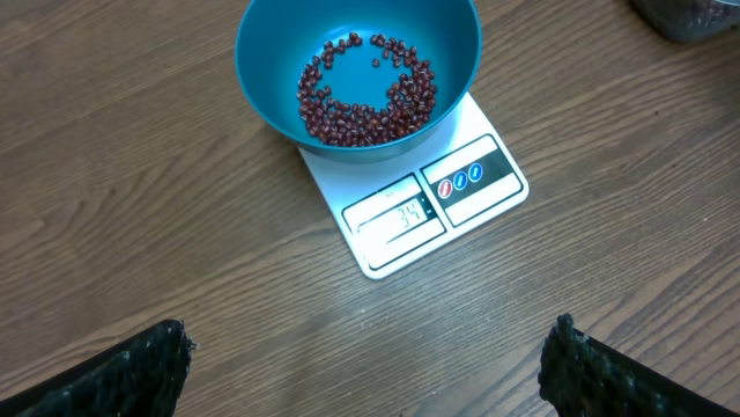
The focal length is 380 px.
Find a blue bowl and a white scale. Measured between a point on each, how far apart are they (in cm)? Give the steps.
Blue bowl: pixel (286, 29), depth ≈ 29.8 cm
White scale: pixel (407, 202), depth ≈ 30.3 cm
Gap in the image plane ≈ 16.8 cm
Depth gap = 30.3 - 29.8 = 0.5 cm
Distance = √(gap in the image plane² + depth gap²) = √(16.8² + 0.5²) = 16.8 cm
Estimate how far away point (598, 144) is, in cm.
32.6
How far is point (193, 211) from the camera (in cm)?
33.5
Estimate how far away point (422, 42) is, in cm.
31.2
